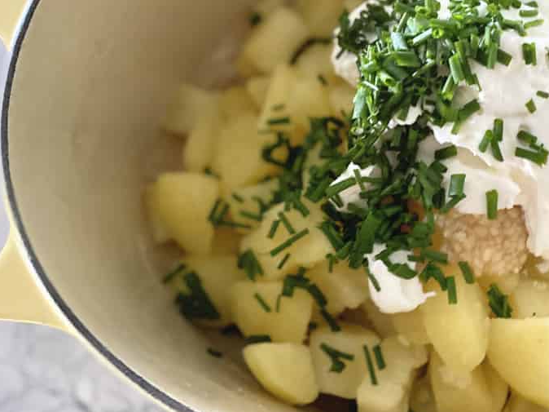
**Question:** What size is the diced potato near [458, 324] along its longest edge? Give it in cm.
**Answer:** 3.4

**Question:** I need the width of the diced potato near [458, 324]. Give it in cm.
**Answer:** 2.0

**Question:** From where this photo was taken, how far away is the diced potato near [458, 324]? Give it in cm.
**Answer:** 44.9

